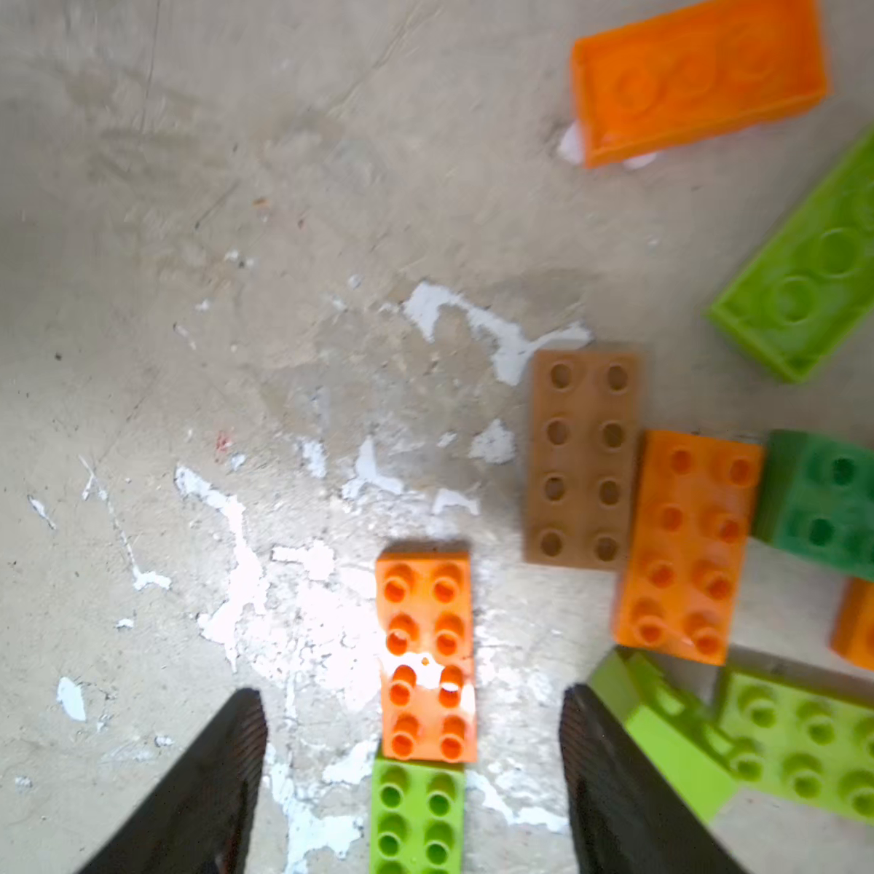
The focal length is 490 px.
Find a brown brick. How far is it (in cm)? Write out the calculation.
Pixel: (581, 459)
Edges: (528, 455), (638, 458)
Apparent size = √((638 - 528)² + (458 - 455)²) = 110 px
Actual size ≈ 3.3 cm
Depth = focal length · actual size / apparent size = 490 · 3.3 / 110 = 14.7 cm
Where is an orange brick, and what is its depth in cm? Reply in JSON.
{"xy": [424, 654], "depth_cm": 16.4}
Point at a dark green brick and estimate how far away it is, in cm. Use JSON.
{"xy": [845, 502], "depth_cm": 13.3}
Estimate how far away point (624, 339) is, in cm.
15.8
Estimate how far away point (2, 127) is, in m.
0.187
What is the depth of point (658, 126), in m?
0.142
